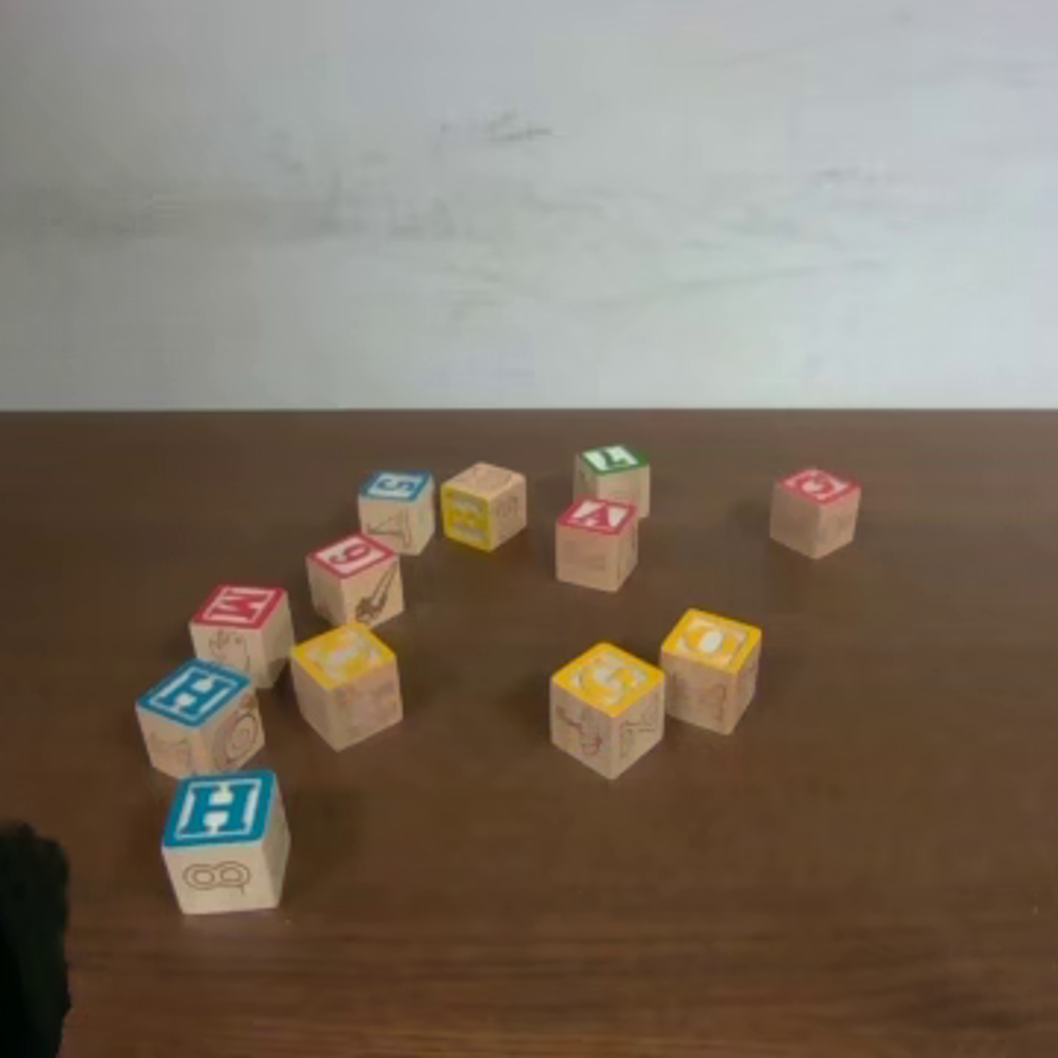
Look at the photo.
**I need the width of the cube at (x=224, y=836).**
3.6 cm

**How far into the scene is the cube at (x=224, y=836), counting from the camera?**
27.6 cm

